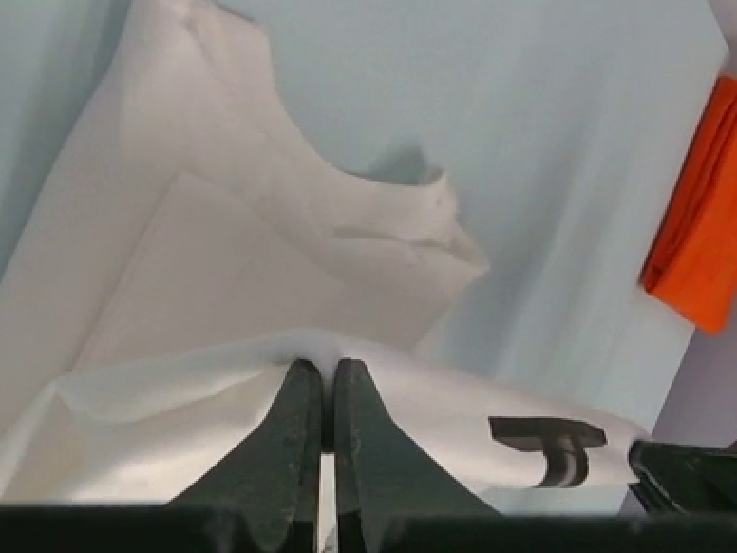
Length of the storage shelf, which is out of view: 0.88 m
Q: How much greater is the camera distance to the spot at (426, 133) than to the spot at (266, 460)?
A: 29.1 cm
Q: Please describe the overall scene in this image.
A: A dark gripper is pinching a white garment that lies on a pale blue surface. A folded orange item rests near the right edge of the surface, and another dark device is partly visible at the lower right, near a dark mark on the white material.
Q: What's the depth of the white t-shirt at (177, 209) in this frame?
A: 27.0 cm
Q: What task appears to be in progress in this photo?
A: Folding or handling a garment
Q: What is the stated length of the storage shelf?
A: The stated length of the storage shelf is 0.88 m.
Q: Between the spot at (38, 350) and the spot at (420, 225), how much farther out is the latter?
A: 14.3 cm
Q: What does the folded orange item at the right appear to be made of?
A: It appears to be made of fabric.
Q: Range to the spot at (401, 156)?
A: 37.4 cm
